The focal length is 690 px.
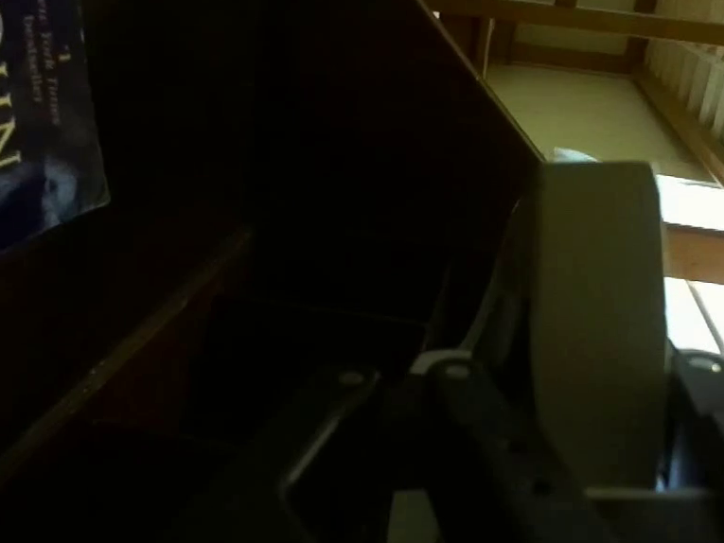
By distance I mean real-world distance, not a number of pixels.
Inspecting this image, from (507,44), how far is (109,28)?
2.773 meters

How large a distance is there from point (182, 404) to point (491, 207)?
234 millimetres

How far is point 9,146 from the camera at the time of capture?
21.0 cm

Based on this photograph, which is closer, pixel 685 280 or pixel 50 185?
pixel 50 185

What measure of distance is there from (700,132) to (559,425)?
1703 mm

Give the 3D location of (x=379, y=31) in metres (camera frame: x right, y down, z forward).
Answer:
(0.012, -0.152, 0.437)

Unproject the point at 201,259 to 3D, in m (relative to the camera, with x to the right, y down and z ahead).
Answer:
(-0.094, -0.007, 0.427)

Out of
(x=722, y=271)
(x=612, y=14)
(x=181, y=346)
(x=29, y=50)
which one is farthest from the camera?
(x=722, y=271)

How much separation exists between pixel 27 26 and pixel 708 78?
178.8 cm

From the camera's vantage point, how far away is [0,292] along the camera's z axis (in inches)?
10.42

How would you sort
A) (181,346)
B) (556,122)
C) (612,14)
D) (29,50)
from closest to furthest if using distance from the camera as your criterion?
(29,50)
(181,346)
(612,14)
(556,122)

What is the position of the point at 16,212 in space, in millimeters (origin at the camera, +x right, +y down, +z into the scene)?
(-101, -18, 218)

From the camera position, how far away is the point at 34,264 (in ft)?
0.919

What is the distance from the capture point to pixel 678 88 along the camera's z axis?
1.956 meters

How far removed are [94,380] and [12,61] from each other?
6.66 inches

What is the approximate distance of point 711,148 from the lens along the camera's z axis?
4.820ft

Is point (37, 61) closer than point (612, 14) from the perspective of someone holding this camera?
Yes

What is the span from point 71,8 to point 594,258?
0.179m

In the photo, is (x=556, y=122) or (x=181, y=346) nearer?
(x=181, y=346)

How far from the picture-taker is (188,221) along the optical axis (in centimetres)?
40.0

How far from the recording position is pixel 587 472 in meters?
0.126

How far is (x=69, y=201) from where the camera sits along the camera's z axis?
23.9cm

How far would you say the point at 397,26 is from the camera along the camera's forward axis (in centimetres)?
43.3
